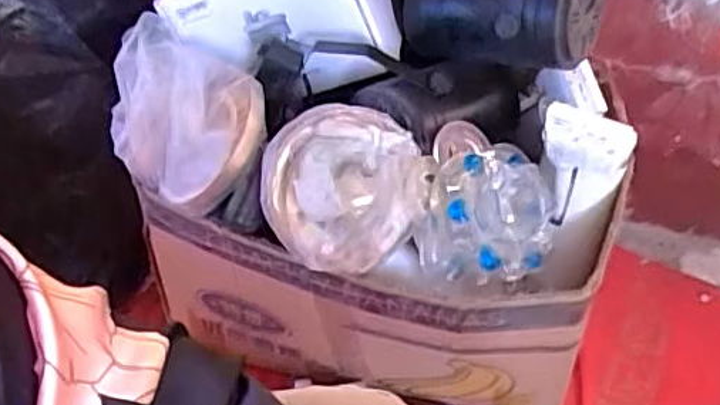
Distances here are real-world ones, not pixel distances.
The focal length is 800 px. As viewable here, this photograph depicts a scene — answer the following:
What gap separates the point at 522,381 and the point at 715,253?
1.256 ft

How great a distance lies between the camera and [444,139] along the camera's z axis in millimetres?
705

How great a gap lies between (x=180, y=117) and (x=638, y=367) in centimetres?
59.6

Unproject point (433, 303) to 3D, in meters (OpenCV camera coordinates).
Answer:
(0.061, 0.085, 0.671)

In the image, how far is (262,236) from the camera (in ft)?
2.288

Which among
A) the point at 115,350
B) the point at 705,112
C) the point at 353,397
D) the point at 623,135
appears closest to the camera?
the point at 115,350

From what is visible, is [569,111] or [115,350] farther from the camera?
[569,111]

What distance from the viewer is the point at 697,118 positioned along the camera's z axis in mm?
870

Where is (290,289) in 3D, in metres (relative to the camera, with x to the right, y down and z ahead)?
(-0.065, 0.082, 0.754)

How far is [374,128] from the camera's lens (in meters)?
0.673

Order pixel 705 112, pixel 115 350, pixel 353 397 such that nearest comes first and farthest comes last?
1. pixel 115 350
2. pixel 353 397
3. pixel 705 112

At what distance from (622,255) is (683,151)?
160mm

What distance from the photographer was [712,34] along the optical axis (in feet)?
2.569

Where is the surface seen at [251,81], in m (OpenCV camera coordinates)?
(-0.099, -0.110, 0.721)

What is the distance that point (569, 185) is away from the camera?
712 mm

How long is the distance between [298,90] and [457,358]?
0.970 feet

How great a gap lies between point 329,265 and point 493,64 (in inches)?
10.03

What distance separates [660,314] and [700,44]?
13.32 inches

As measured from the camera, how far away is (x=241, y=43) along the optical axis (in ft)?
2.557

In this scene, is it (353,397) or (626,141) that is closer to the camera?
(353,397)

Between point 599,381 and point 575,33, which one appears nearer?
point 575,33

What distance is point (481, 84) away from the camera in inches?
31.19

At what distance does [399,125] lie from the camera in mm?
676
